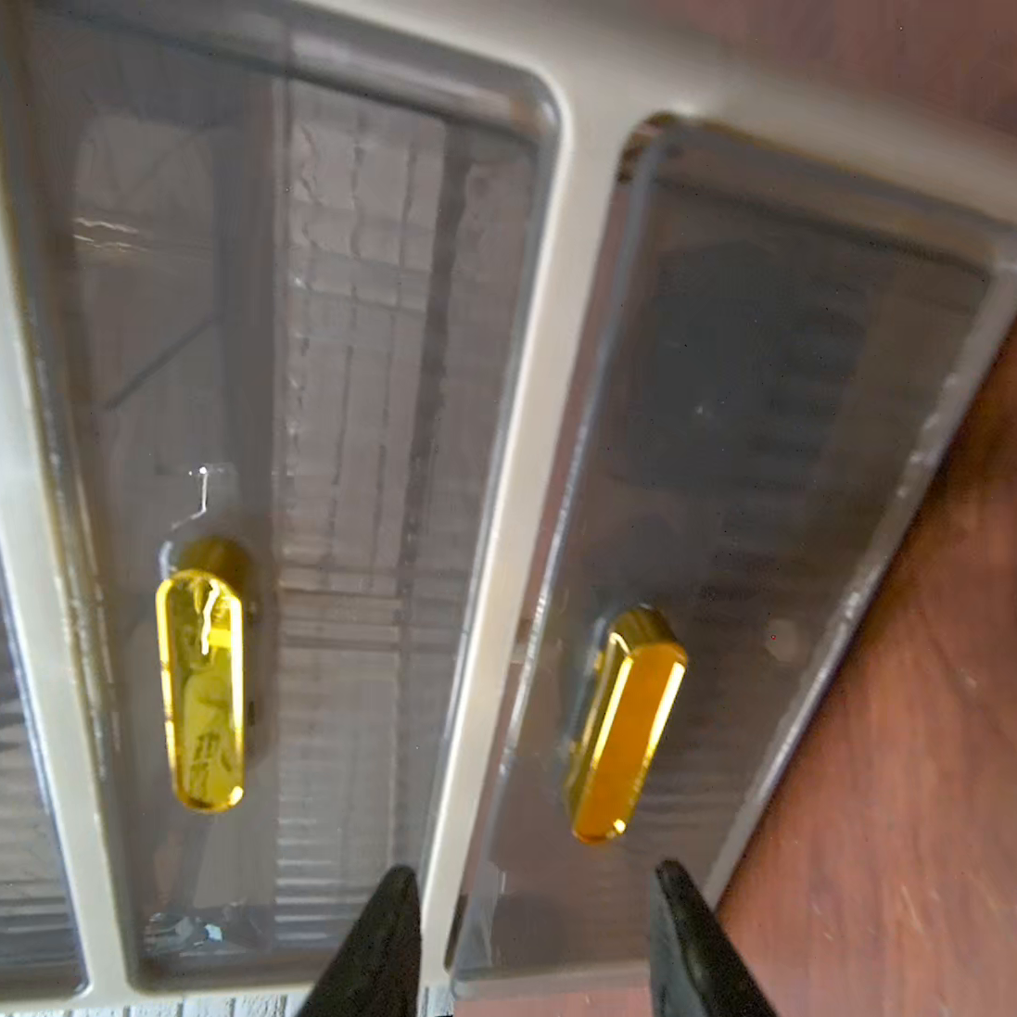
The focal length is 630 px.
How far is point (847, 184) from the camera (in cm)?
9.0
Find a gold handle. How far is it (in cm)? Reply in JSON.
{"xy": [639, 669], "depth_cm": 11.3}
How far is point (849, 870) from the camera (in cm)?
13.6
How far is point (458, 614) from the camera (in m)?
0.112
